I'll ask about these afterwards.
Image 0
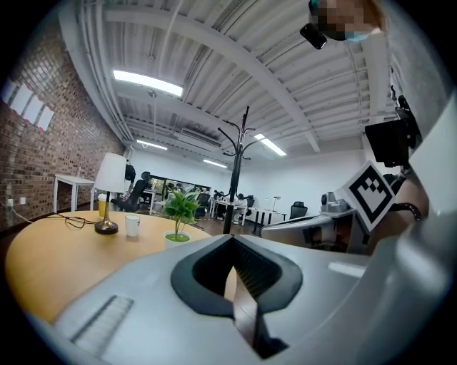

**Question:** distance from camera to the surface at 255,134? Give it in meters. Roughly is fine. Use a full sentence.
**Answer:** The photo places the surface at 255,134 at a depth of 3.2 m.

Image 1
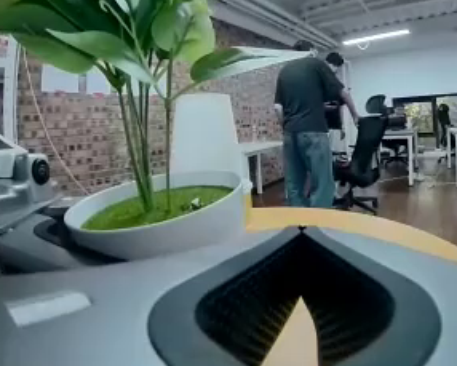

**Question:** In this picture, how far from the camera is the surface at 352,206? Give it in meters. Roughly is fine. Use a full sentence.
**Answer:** From the viewpoint of this photo, the surface at 352,206 is 2.5 m away.

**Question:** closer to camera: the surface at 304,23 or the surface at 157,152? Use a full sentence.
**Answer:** Of the surface at 304,23 and the surface at 157,152, the lower depth value goes to the surface at 157,152.

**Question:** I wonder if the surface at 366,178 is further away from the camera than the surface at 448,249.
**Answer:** Yep

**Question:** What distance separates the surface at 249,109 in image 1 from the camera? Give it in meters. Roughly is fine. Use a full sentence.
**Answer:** From where the picture was taken, the surface at 249,109 in image 1 is about 3.3 m away.

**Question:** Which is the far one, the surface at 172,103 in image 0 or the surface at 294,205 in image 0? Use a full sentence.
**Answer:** As for the surface at 172,103 in image 0 and the surface at 294,205 in image 0, the farther away is the surface at 294,205 in image 0.

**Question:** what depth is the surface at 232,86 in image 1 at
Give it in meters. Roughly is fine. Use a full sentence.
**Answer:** The distance from the camera to the surface at 232,86 in image 1 comes out to 3.1 m.

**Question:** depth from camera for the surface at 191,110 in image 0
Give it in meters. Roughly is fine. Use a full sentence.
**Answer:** Seen from the camera, the surface at 191,110 in image 0 lies at a depth of 2.2 m.

